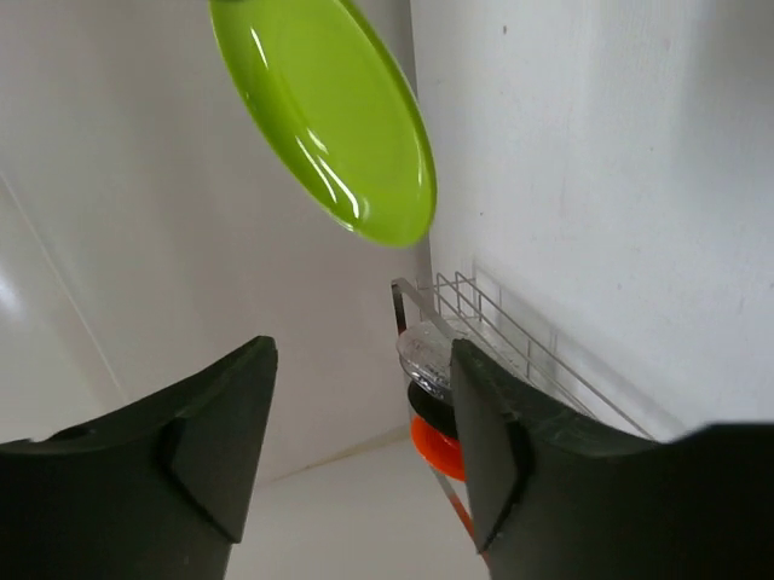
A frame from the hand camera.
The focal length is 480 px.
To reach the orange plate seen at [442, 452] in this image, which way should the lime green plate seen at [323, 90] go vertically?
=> down
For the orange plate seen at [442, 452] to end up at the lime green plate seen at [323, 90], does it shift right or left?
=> left
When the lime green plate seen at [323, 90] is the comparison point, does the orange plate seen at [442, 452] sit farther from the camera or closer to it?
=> farther
